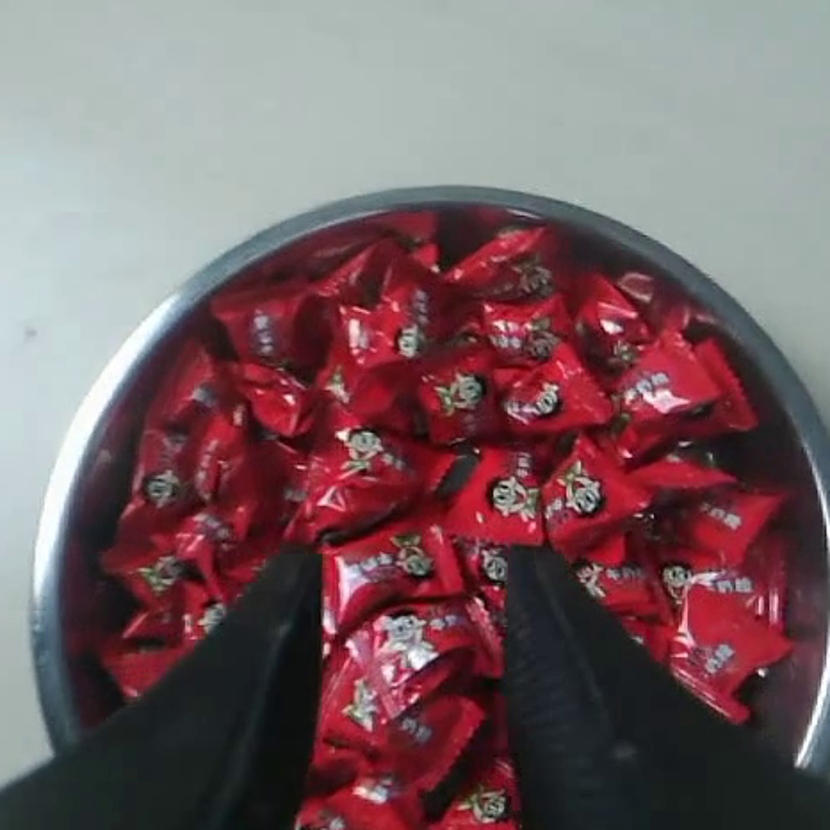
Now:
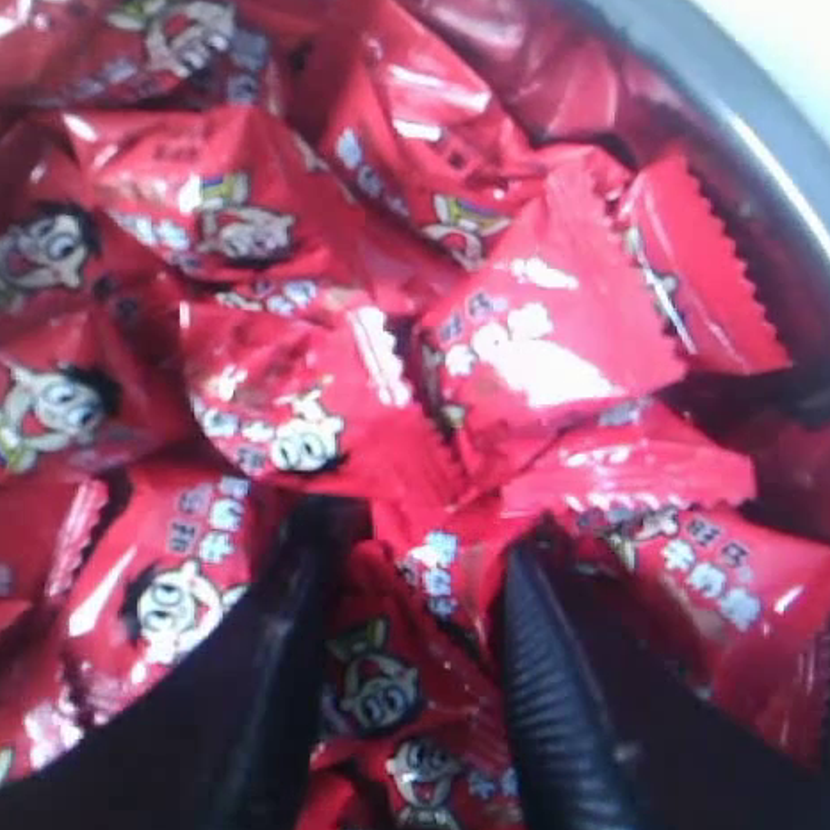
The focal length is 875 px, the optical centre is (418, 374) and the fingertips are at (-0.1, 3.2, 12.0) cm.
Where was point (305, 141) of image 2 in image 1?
[569, 316]
